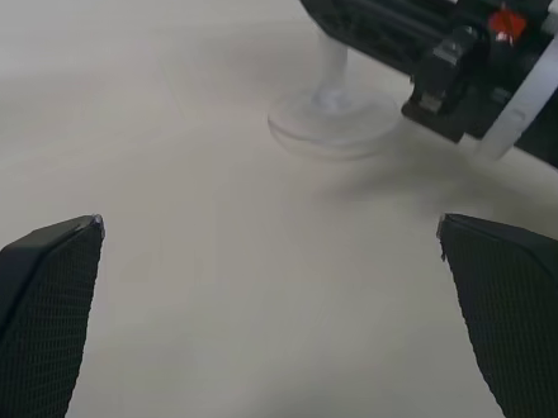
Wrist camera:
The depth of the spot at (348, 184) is 248 mm.
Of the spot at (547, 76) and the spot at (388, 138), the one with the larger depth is the spot at (388, 138).
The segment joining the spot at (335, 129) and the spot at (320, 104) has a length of 20 mm.
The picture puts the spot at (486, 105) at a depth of 189 mm.
